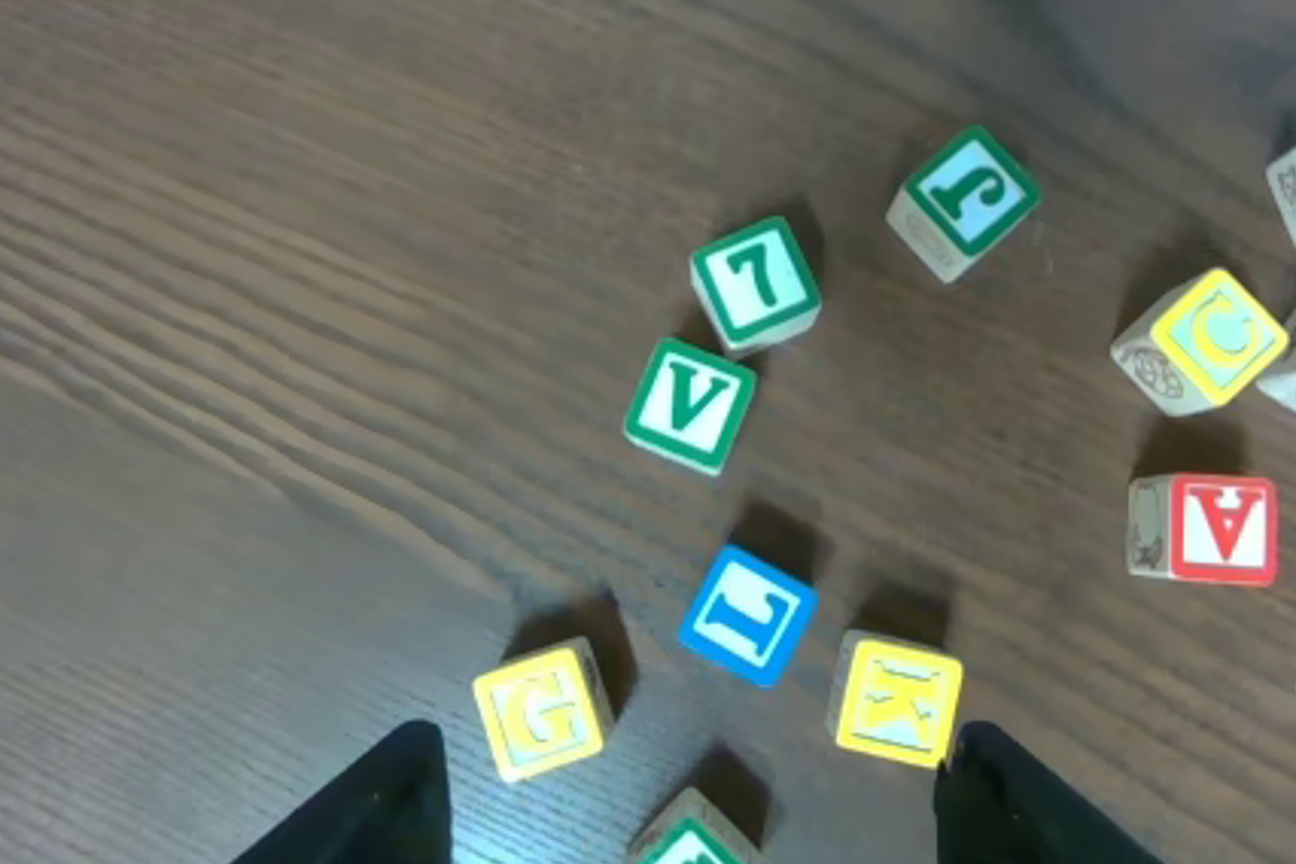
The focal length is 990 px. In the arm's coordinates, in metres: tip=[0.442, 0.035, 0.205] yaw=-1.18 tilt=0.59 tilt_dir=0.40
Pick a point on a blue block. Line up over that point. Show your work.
Blue block: pixel (749, 613)
Spot straight below the gripper: (685, 638)
Error right in the image ≈ 0.018 m
Error up in the image ≈ 0.007 m
Image right, in the arm's axes = (cos(yaw), sin(yaw)) = (cos(-1.18), sin(-1.18)) = (0.381, -0.925)
Image up, in the arm's axes = (-sin(yaw), cos(yaw)) = (0.925, 0.381)
Move = error right × image right + error up × image up = 0.018 × (0.381, -0.925) + 0.007 × (0.925, 0.381) = (0.013, -0.014) m
Goal = tip + move = (0.442, 0.035) + (0.013, -0.014) = (0.455, 0.021) m
Length of the move = √(0.013² + (-0.014)²) = 0.019 m
Lined up to begin with (within 0.02 m)? 0.019 < 0.02, so yes
